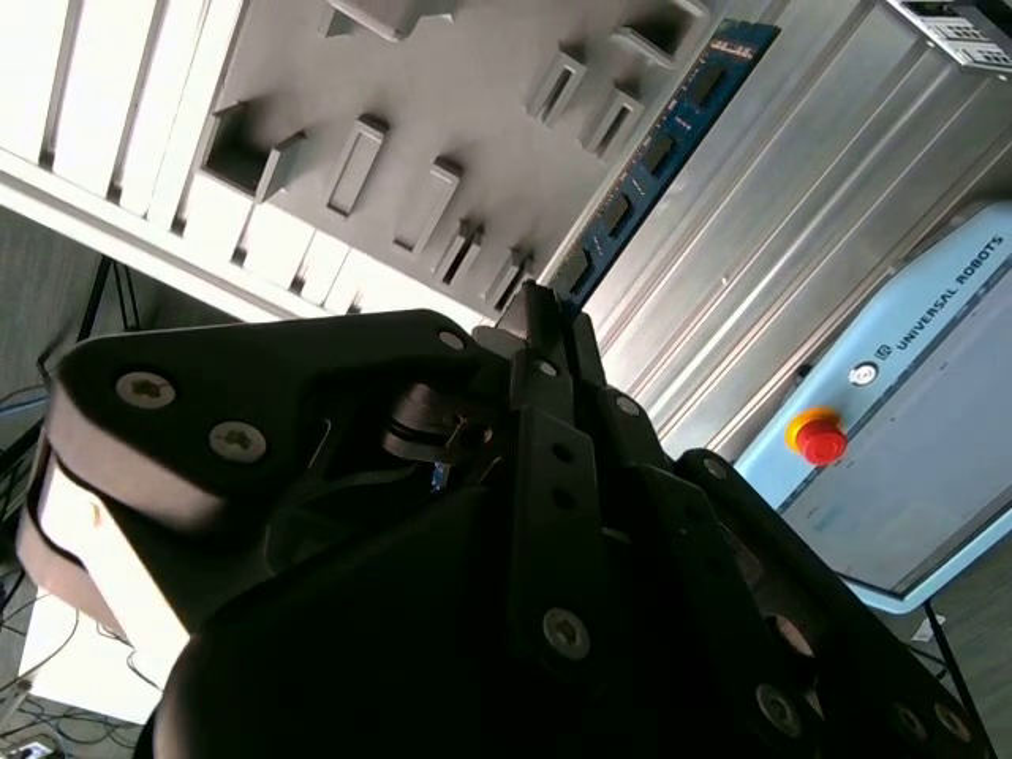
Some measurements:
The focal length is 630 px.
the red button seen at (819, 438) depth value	395 mm
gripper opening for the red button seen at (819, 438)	30 mm
